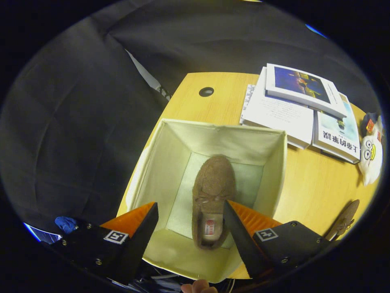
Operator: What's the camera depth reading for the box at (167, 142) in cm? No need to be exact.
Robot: 24 centimetres
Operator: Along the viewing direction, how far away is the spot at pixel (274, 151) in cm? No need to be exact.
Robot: 19 centimetres
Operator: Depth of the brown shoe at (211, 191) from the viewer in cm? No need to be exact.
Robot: 24 centimetres
